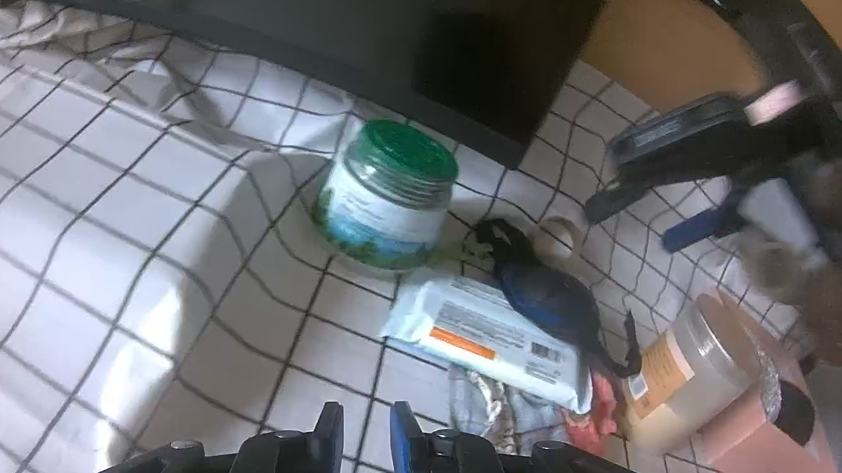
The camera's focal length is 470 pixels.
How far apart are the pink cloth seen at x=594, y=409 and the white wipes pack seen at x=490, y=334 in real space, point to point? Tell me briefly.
Straight line: 8.3 cm.
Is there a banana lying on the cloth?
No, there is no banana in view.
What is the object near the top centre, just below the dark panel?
A jar with a green lid.
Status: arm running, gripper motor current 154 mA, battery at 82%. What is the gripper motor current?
154 mA
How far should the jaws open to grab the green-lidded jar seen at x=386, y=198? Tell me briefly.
7.8 cm
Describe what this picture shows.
A gripper faces a white cloth with dark grid lines, where a green-lidded jar, a white packet, a dark object and other containers are gathered, with another mechanical device at the upper right.
